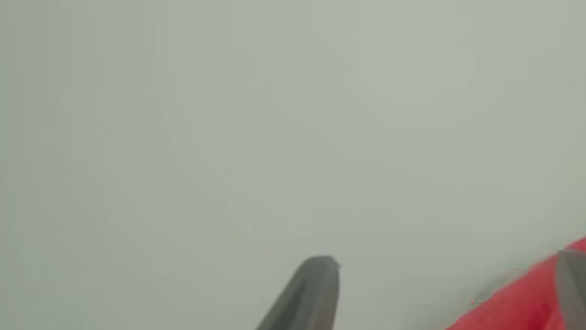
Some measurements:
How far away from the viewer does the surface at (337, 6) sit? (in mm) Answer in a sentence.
The distance between the camera and the surface at (337, 6) comes out to 659 millimetres.

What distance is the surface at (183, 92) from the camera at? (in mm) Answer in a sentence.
From the viewpoint of this photo, the surface at (183, 92) is 634 millimetres away.

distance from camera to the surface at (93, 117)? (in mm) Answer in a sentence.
Seen from the camera, the surface at (93, 117) lies at a depth of 614 millimetres.

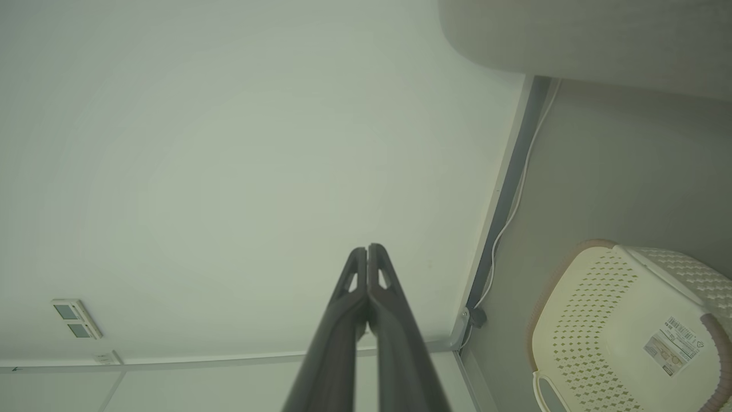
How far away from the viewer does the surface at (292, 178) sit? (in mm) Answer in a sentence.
The distance between the camera and the surface at (292, 178) comes out to 727 millimetres.

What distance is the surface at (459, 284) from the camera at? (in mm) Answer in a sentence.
From the viewpoint of this photo, the surface at (459, 284) is 993 millimetres away.

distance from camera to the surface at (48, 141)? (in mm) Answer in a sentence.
Seen from the camera, the surface at (48, 141) lies at a depth of 607 millimetres.

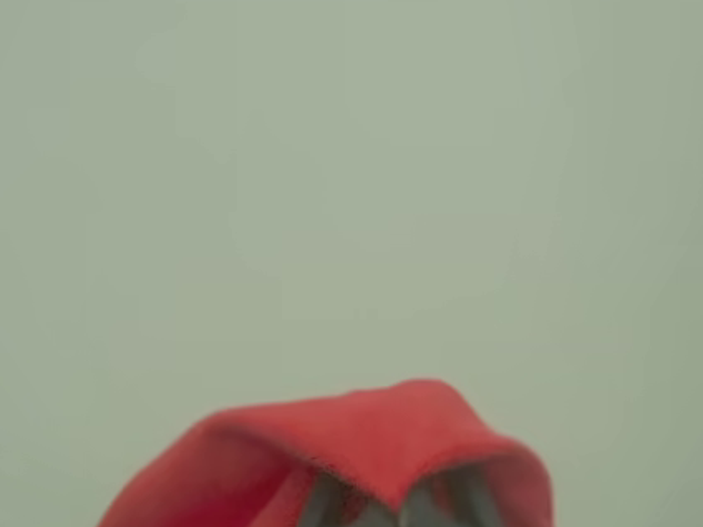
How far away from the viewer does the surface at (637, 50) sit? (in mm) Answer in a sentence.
The distance between the camera and the surface at (637, 50) comes out to 761 millimetres.

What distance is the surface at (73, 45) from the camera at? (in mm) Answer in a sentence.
From the viewpoint of this photo, the surface at (73, 45) is 721 millimetres away.

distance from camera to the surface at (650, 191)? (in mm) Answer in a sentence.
Seen from the camera, the surface at (650, 191) lies at a depth of 773 millimetres.

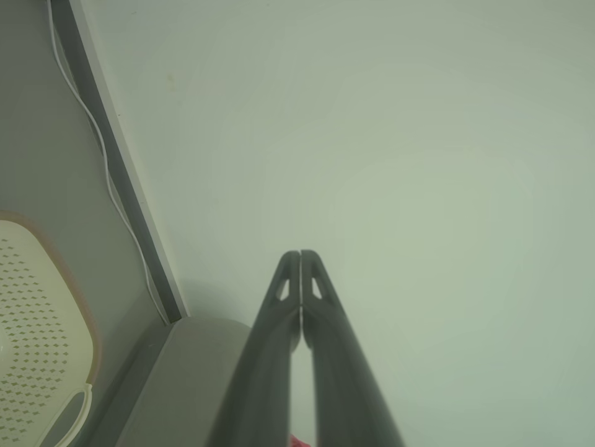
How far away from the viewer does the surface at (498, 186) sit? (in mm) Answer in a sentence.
The distance between the camera and the surface at (498, 186) comes out to 711 millimetres.

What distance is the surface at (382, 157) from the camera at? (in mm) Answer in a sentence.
From the viewpoint of this photo, the surface at (382, 157) is 705 millimetres away.

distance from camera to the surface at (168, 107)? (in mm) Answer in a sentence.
Seen from the camera, the surface at (168, 107) lies at a depth of 700 millimetres.

